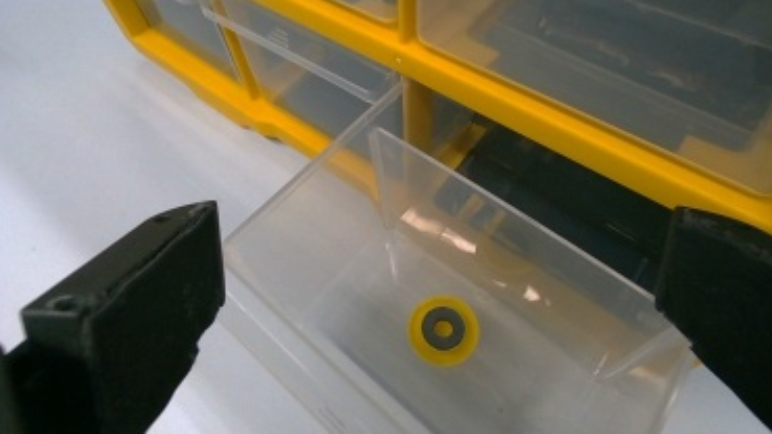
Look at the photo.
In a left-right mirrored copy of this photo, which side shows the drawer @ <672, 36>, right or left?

Left.

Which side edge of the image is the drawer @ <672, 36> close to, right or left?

Right.

